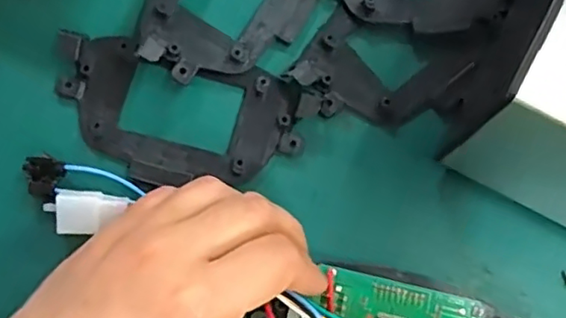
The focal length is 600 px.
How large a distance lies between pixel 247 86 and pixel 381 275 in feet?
0.349

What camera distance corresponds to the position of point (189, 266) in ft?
0.666

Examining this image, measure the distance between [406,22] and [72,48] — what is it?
0.159 m

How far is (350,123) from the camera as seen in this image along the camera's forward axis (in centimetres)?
28.6

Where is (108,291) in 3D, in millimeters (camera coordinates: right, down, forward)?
(-61, 46, 201)

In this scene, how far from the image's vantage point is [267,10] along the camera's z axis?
297 millimetres

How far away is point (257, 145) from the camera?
277 mm

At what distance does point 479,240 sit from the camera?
27.3 centimetres

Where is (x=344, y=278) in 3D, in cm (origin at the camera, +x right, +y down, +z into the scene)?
(2.6, 5.2, 26.0)

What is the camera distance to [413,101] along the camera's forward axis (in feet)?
0.956

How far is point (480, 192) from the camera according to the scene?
277 millimetres

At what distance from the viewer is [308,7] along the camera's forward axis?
0.984 ft

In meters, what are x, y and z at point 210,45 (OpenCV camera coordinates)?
(-0.035, -0.053, 0.286)

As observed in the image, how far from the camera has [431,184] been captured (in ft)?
0.923

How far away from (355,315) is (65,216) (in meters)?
0.131

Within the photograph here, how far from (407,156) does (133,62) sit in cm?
13.6
